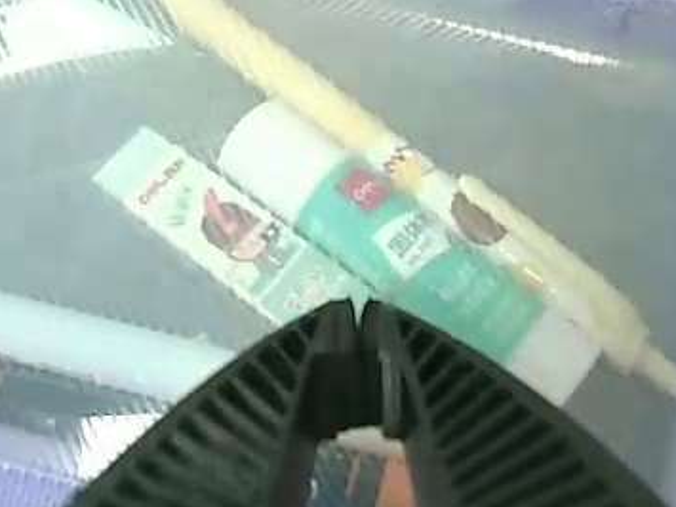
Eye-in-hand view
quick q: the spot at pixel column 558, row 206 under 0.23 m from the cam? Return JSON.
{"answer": true}
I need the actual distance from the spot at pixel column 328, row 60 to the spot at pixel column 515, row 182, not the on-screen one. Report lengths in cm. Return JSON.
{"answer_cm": 4.0}
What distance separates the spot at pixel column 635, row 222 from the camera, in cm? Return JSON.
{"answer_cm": 14.8}
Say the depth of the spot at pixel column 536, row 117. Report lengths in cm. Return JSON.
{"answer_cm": 15.3}
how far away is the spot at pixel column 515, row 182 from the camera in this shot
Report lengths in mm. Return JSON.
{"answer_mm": 150}
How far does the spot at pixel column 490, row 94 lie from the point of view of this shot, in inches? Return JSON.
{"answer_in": 6.1}
